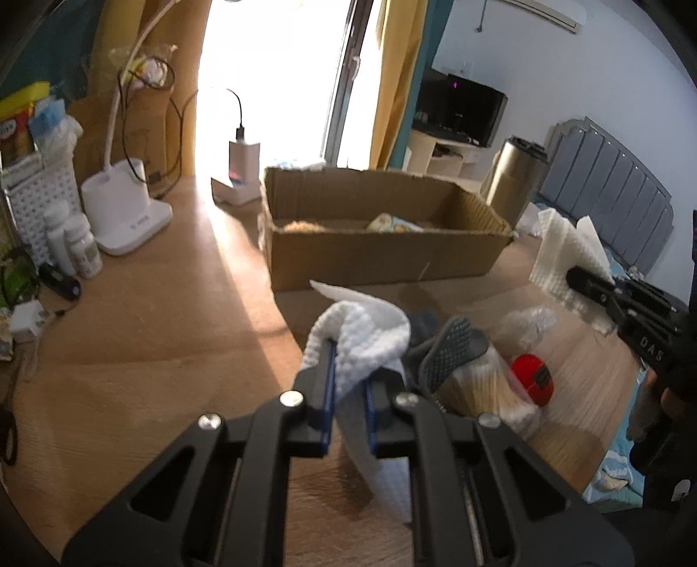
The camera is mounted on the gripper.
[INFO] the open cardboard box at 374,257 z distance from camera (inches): 8.6
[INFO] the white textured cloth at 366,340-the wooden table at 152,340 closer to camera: white textured cloth
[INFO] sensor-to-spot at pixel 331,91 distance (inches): 40.6
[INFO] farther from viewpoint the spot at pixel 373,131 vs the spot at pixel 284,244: spot at pixel 373,131
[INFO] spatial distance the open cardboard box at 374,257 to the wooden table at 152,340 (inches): 7.6
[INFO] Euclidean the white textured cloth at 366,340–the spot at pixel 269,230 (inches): 4.8
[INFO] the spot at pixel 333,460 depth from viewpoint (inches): 5.3
